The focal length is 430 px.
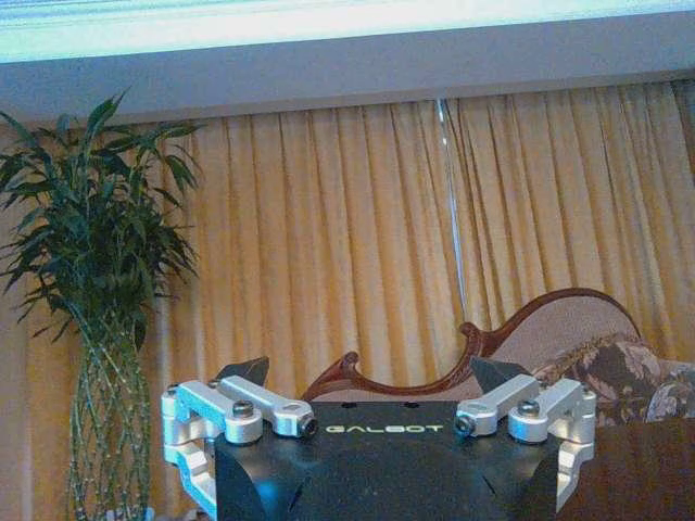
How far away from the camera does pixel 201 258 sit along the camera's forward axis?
8.211ft

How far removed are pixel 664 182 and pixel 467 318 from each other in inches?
62.28

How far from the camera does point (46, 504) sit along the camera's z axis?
230.8cm

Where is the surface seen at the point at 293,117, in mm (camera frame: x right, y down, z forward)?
(-348, -922, 2645)

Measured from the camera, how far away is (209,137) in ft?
8.56

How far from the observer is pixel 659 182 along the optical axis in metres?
2.70

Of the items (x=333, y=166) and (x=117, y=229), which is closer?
(x=117, y=229)

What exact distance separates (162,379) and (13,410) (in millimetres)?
760

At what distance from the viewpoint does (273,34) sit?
185.0cm

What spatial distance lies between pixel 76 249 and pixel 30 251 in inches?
7.69

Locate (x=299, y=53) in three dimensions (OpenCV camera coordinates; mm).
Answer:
(-233, -980, 1958)

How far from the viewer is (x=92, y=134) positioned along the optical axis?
5.824ft

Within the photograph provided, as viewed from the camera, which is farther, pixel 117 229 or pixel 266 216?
pixel 266 216

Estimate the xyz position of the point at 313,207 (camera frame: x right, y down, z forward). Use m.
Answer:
(-0.219, -0.351, 2.570)

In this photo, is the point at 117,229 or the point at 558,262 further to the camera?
the point at 558,262

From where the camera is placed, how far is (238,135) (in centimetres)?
261.6

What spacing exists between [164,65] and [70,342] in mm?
1624

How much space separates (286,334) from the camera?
2.48 meters

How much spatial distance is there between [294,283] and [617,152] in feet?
7.24

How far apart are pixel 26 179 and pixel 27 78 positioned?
0.56 m

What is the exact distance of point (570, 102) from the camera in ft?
9.02
